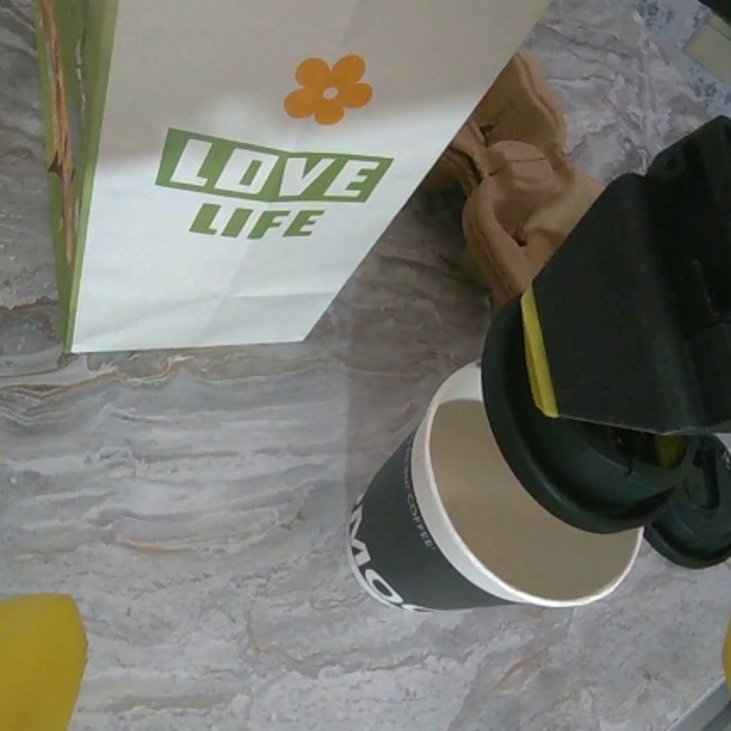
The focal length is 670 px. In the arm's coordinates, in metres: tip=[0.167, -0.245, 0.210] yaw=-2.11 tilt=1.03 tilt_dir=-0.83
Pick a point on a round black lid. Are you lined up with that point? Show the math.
Round black lid: pixel (590, 483)
Spot straight below the gripper: (177, 710)
Gap right in the picture ≈ 0.093 m
Gap up in the picture ≈ 0.059 m
Picture right, in the arm's axes = (cos(yaw), sin(yaw)) = (cos(-2.11), sin(-2.11)) = (-0.513, -0.858)
Picture up, in the arm's axes = (-sin(yaw), cos(yaw)) = (0.858, -0.513)
Move = gap right * picture right + gap up * picture up = 0.093 * (-0.513, -0.858) + 0.059 * (0.858, -0.513) = (0.003, -0.110) m
New position = tip + move = (0.167, -0.245) + (0.003, -0.110) = (0.170, -0.355) m
Distance to move = sqrt(0.003^2 + (-0.110)^2) = 0.110 m
Lined up (within 0.02 m)? 0.110 >= 0.02, so no
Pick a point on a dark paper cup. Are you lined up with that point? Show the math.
Dark paper cup: pixel (395, 551)
Spot straight below the gripper: (177, 710)
Gap right in the picture ≈ 0.059 m
Gap up in the picture ≈ 0.052 m
Picture right, in the arm's axes = (cos(yaw), sin(yaw)) = (cos(-2.11), sin(-2.11)) = (-0.513, -0.858)
Picture up, in the arm's axes = (-sin(yaw), cos(yaw)) = (0.858, -0.513)
Move = gap right * picture right + gap up * picture up = 0.059 * (-0.513, -0.858) + 0.052 * (0.858, -0.513) = (0.014, -0.077) m
New position = tip + move = (0.167, -0.245) + (0.014, -0.077) = (0.181, -0.322) m
Distance to move = sqrt(0.014^2 + (-0.077)^2) = 0.078 m
Lined up (within 0.02 m)? 0.078 >= 0.02, so no
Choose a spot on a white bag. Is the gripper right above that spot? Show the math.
White bag: pixel (267, 160)
Spot straight below the gripper: (177, 710)
Gap right in the picture ≈ -0.019 m, ignoring height (the point only appears right of the landing spot because of the viewpoint)
Gap up in the picture ≈ 0.144 m
Picture right, in the arm's axes = (cos(yaw), sin(yaw)) = (cos(-2.11), sin(-2.11)) = (-0.513, -0.858)
Picture up, in the arm's axes = (-sin(yaw), cos(yaw)) = (0.858, -0.513)
Move = gap right * picture right + gap up * picture up = -0.019 * (-0.513, -0.858) + 0.144 * (0.858, -0.513) = (0.133, -0.058) m
New position = tip + move = (0.167, -0.245) + (0.133, -0.058) = (0.300, -0.303) m
Distance to move = sqrt(0.133^2 + (-0.058)^2) = 0.145 m
Lined up (within 0.02 m)? 0.145 >= 0.02, so no
